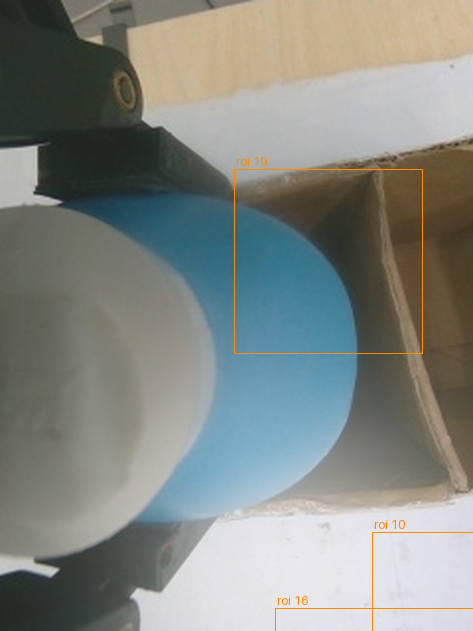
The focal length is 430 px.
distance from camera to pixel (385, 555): 28 cm.
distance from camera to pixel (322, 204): 15 cm.
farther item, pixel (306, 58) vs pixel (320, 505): Pixel (306, 58).
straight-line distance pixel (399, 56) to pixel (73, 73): 32 cm.
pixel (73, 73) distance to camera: 6 cm.
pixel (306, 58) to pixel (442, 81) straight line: 10 cm.
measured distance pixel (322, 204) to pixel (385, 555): 24 cm.
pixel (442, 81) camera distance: 29 cm.
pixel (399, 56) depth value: 31 cm.
